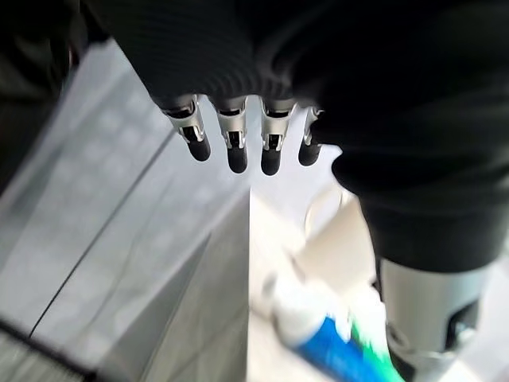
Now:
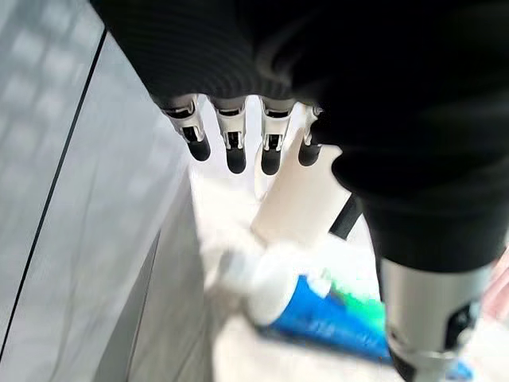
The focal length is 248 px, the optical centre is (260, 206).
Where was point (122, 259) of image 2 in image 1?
[172, 250]
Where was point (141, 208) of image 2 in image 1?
[200, 211]
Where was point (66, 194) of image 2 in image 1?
[149, 183]
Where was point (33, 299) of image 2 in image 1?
[96, 259]
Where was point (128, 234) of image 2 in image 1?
[184, 230]
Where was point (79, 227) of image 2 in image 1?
[149, 212]
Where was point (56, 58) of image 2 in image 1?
hidden
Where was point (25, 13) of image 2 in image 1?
hidden
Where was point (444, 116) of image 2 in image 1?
on the gripper
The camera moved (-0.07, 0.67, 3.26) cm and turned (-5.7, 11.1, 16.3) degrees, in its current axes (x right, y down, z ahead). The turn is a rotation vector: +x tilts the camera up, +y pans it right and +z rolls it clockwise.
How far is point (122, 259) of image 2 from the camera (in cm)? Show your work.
Match in image 1: (172, 250)
Lens distortion: small
Corrected for the turn = (172, 250) rotated by (5.7, -11.1, -16.3) degrees = (130, 259)
Shift in x = 130 - 122 = 8 px, too small to triangulate
Depth by eye: about 54.6 cm
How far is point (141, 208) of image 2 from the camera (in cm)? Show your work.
Match in image 1: (200, 211)
Lens distortion: small
Corrected for the turn = (200, 211) rotated by (5.7, -11.1, -16.3) degrees = (147, 211)
Shift in x = 147 - 141 = 6 px, too small to triangulate
Depth by eye: about 53.0 cm
